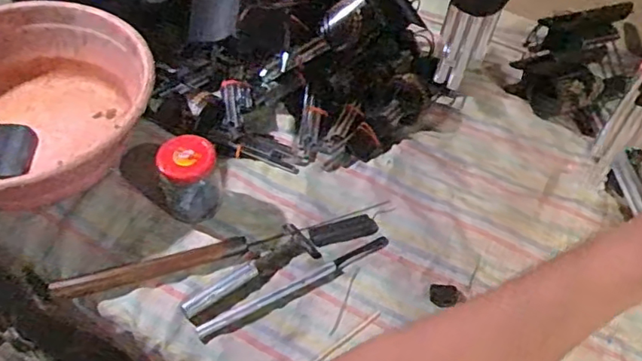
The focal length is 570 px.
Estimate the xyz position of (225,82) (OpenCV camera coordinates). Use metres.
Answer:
(-0.132, -0.137, 0.799)

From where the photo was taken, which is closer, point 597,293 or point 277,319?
point 597,293

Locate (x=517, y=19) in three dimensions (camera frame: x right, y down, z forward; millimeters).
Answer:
(316, -259, 907)

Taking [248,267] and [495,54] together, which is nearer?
[248,267]

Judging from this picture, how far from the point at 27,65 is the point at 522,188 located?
0.716 metres

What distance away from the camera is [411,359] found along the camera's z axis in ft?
1.076

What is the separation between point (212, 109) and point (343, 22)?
8.52 inches

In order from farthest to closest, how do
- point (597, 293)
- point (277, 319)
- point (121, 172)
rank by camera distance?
point (121, 172) > point (277, 319) > point (597, 293)

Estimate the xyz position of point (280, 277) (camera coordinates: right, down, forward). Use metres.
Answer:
(-0.046, 0.111, 0.664)

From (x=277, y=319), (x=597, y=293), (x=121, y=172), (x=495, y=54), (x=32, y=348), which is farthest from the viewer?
(x=32, y=348)

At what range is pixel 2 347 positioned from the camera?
106.2 cm

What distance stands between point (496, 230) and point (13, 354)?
891 millimetres

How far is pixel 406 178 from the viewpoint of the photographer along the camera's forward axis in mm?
749

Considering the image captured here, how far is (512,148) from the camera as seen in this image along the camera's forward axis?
2.593ft

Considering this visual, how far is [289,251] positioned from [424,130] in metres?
0.271

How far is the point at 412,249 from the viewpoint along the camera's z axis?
2.251ft

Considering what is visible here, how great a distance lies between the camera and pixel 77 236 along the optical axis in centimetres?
71.4

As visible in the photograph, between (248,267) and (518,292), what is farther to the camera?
(248,267)

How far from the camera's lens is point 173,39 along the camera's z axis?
2.863ft

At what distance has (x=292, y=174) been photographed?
29.83 inches

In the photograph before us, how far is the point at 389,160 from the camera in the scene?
0.767 m

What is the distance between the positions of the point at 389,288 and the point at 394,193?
13.1 cm

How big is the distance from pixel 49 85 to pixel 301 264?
1.531 feet
